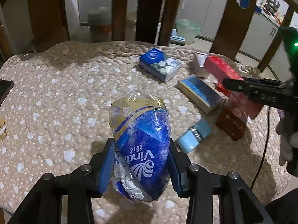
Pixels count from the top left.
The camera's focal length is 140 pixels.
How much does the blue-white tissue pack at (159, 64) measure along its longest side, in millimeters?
My estimate is 76 mm.

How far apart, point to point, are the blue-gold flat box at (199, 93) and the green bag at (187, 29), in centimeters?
About 118.6 cm.

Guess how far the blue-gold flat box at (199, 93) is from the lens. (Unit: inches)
The camera is 8.9 in from the blue-gold flat box at (199, 93).

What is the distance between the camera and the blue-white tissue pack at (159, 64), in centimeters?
Somewhere near 25.1 cm.

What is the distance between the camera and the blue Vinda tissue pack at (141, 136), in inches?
Approximately 4.0 in.

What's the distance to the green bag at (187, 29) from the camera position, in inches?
Its depth is about 43.6 in.

